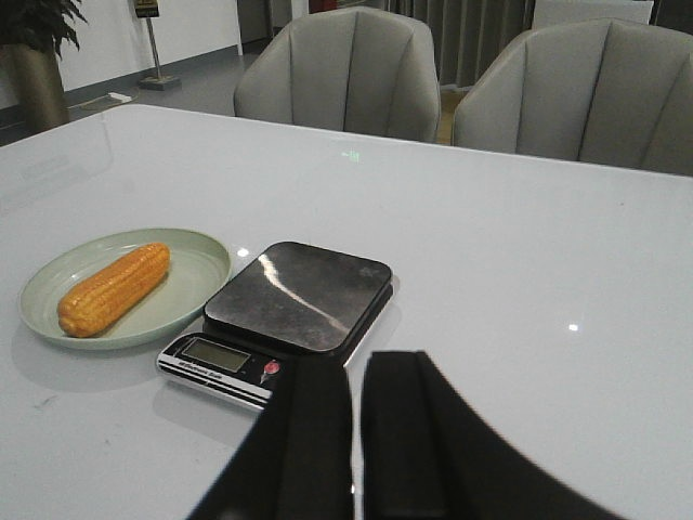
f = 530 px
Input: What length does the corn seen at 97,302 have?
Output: Roughly 12.4 centimeters.
